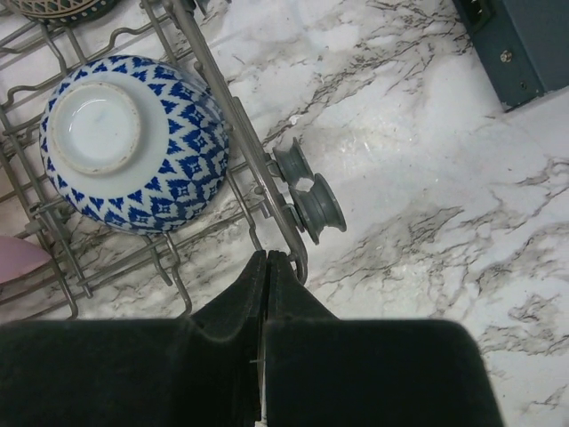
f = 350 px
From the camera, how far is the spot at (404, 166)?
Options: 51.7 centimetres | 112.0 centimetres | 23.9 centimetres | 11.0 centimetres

23.9 centimetres

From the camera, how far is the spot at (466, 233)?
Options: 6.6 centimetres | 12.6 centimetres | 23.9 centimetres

23.9 centimetres

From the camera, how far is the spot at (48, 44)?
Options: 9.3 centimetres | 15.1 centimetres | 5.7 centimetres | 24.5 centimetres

24.5 centimetres

